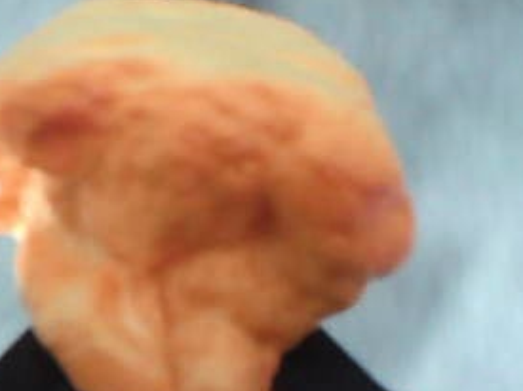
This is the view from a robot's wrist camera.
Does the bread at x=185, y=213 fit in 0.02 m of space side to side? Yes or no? no
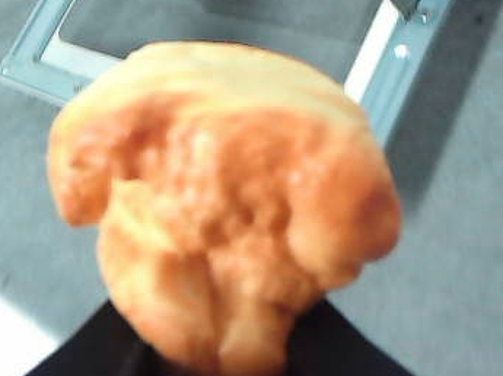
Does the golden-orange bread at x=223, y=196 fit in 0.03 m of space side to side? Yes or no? no
